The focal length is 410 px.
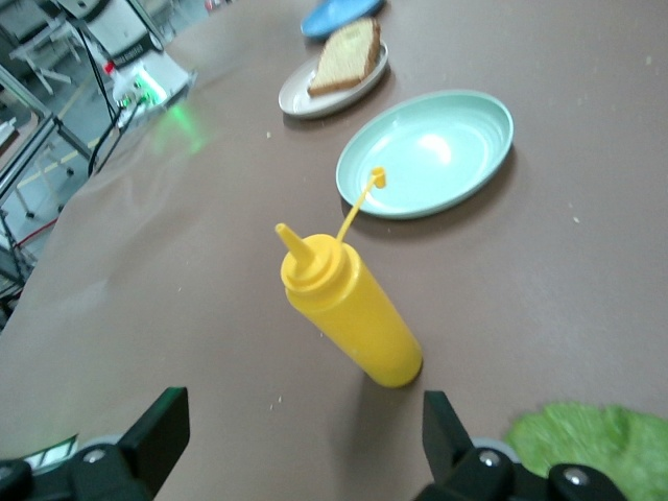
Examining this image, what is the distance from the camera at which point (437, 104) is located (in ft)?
1.637

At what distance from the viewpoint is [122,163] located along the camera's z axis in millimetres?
910

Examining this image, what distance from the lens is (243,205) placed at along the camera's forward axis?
577mm

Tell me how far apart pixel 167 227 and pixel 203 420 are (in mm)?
354

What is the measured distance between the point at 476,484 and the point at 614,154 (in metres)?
0.375

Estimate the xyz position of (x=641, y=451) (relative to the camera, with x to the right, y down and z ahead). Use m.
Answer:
(0.169, 0.111, 0.223)

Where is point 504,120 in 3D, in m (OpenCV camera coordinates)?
(0.176, -0.138, 0.421)

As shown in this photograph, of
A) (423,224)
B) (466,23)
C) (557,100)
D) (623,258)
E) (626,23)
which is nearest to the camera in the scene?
(623,258)

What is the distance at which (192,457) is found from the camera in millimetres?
355

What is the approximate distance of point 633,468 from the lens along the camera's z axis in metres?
0.219

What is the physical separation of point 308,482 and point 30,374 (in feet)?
1.516

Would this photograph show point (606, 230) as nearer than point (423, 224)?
Yes

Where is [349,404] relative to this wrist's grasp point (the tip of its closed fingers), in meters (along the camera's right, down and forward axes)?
(0.021, 0.063, 0.160)

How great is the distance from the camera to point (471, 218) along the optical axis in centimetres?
38.7

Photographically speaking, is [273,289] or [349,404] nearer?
[349,404]

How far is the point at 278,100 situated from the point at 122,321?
47.4 centimetres

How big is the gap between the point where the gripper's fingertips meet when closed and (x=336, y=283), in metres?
0.069

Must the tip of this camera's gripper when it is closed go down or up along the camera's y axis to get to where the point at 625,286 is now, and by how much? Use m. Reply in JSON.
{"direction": "up", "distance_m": 0.035}

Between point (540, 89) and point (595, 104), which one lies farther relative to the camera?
point (540, 89)

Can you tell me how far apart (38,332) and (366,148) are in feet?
1.827

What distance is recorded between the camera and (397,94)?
23.22 inches

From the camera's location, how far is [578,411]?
0.251 metres

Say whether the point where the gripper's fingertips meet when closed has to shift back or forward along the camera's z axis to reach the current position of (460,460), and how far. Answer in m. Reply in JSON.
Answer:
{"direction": "back", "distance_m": 0.057}

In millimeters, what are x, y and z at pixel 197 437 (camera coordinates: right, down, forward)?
(-127, 169, 366)

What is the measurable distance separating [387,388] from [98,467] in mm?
246

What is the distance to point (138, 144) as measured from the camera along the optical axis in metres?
0.948

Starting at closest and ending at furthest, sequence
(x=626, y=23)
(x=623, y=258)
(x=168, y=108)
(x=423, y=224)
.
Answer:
(x=623, y=258), (x=423, y=224), (x=626, y=23), (x=168, y=108)
